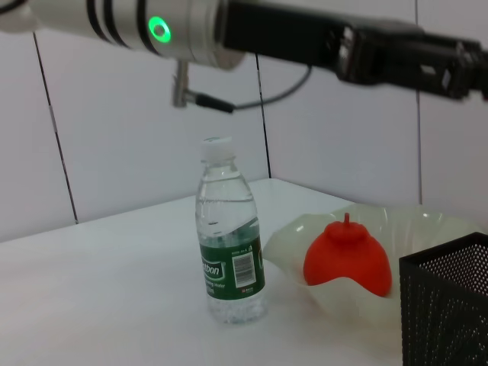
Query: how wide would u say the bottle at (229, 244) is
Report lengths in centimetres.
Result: 5.8
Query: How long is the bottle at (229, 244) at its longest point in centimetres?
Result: 17.6
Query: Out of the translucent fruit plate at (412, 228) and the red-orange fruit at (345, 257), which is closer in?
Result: red-orange fruit
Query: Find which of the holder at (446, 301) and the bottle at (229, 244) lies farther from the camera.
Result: bottle
